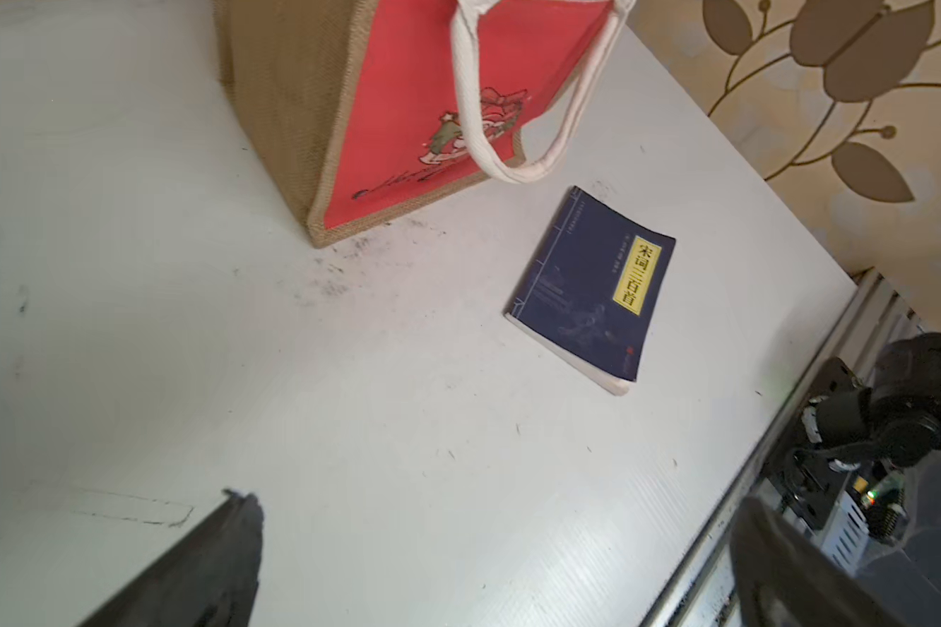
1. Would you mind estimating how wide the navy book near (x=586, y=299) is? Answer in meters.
0.129 m.
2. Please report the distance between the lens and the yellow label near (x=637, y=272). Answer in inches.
19.7 in.
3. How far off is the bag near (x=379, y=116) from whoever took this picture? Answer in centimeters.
31.5 cm.
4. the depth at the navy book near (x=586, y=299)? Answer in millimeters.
464 mm.
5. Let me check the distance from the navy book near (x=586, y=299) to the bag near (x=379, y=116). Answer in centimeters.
25.6 cm.
